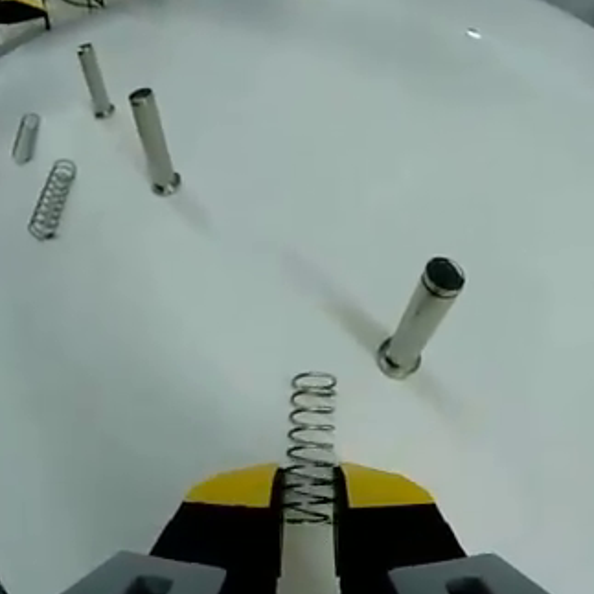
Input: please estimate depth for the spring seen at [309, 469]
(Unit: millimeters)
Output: That's 125 millimeters.
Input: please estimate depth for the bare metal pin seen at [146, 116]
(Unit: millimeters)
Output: That's 155 millimeters.
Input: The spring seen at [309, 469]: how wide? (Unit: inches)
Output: Just about 0.6 inches.
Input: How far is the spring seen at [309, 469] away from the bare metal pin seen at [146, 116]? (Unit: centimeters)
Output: About 16.2 centimeters apart.
